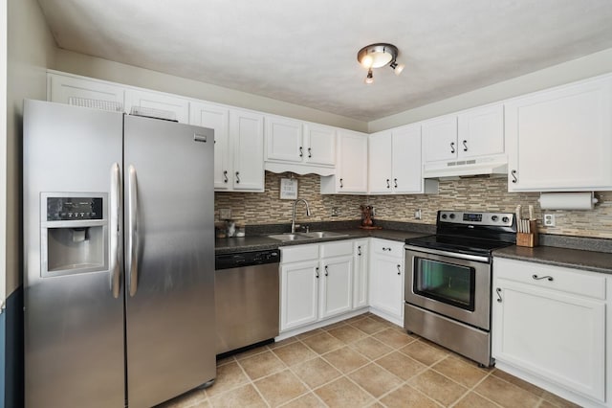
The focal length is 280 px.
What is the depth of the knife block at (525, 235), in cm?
238.1
